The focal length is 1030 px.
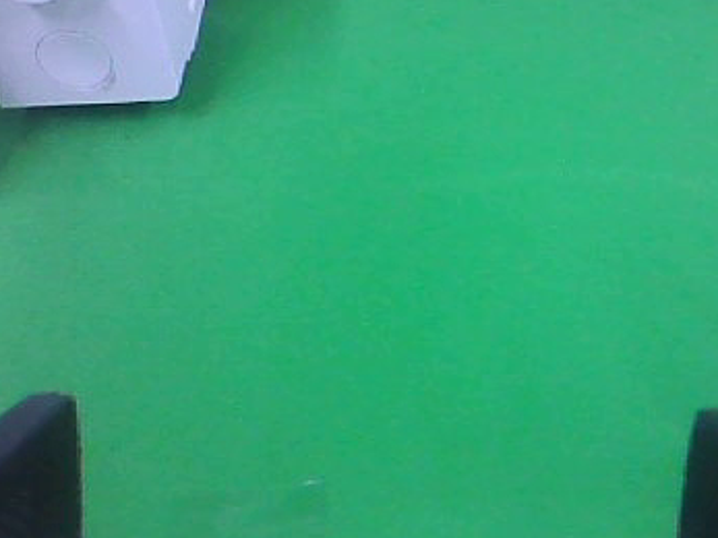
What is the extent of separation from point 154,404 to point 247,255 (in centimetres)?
8.2

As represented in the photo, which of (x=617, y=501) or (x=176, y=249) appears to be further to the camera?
(x=176, y=249)

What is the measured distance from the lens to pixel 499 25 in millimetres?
561

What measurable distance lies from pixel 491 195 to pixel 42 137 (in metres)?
0.230

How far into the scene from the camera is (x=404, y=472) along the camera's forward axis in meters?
0.395

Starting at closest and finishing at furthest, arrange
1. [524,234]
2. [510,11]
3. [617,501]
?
[617,501], [524,234], [510,11]

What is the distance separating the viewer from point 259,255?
46.8cm

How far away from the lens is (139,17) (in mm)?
479

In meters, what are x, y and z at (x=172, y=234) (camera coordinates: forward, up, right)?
(0.480, 0.016, -0.086)

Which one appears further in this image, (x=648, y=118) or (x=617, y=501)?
(x=648, y=118)

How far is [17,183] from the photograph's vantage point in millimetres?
510

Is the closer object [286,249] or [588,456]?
[588,456]

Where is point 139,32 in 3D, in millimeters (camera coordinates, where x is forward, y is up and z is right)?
(485, 112, -103)

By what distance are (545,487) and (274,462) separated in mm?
103

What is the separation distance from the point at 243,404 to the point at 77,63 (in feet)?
0.637

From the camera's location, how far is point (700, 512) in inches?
4.66

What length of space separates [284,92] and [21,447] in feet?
1.483

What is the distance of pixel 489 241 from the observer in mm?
464

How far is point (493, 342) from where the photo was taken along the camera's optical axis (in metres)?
0.429

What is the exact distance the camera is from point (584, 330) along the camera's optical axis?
430 mm

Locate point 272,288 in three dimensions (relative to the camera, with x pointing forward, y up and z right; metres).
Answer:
(0.456, -0.008, -0.038)

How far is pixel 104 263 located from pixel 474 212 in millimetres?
170

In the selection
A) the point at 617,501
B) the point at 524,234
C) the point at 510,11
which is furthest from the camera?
the point at 510,11
